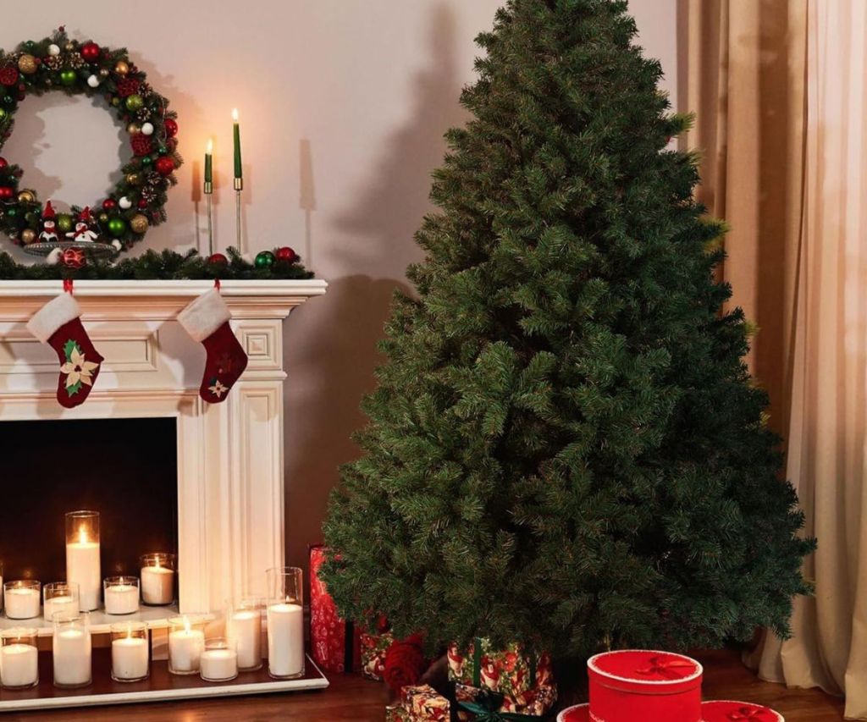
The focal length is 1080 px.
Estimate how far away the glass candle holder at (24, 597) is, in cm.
293.2
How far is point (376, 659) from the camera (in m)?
2.93
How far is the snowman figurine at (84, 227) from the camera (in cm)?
301.2
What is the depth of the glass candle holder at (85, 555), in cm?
301.0
